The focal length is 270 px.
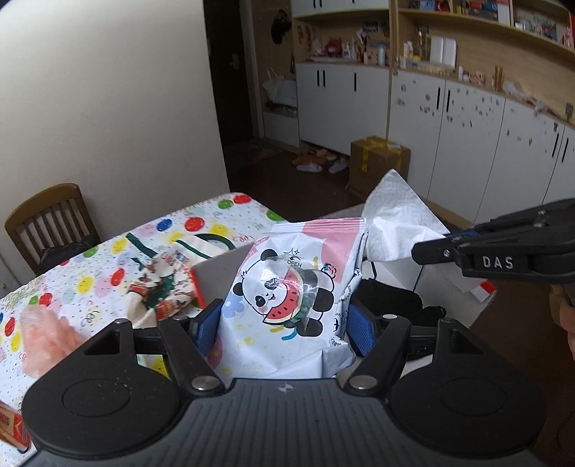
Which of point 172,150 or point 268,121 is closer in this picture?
point 172,150

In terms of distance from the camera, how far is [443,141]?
4.561 ft

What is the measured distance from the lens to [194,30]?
0.86 meters

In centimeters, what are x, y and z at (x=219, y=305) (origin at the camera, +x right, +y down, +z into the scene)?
(-3.1, 3.2, 12.3)

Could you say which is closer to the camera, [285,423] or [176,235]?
[285,423]

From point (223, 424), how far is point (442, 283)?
31.2cm

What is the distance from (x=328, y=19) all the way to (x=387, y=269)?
7.620ft

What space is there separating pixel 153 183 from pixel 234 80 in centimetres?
200.6

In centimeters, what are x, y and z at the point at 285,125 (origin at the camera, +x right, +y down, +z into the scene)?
(0.3, -115.6, 258.0)

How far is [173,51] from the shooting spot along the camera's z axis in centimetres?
86.1

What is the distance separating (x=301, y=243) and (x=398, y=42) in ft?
6.17

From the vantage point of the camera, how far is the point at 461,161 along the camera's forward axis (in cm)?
135.0

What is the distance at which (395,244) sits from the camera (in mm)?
187

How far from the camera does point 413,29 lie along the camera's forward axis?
4.260ft

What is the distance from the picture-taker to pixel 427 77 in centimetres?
126.1

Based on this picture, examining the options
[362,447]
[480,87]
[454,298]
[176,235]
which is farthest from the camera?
[480,87]

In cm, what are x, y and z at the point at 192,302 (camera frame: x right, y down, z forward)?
(-13.1, 9.1, 36.1)

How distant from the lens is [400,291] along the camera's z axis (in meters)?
0.31

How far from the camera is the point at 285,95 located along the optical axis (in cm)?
246.6

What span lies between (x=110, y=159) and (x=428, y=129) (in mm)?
1765

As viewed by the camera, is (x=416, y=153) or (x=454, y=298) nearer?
(x=454, y=298)

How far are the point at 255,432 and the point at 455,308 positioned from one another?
1.014 feet

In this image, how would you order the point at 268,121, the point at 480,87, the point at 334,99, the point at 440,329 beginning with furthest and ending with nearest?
the point at 268,121 > the point at 334,99 > the point at 480,87 > the point at 440,329
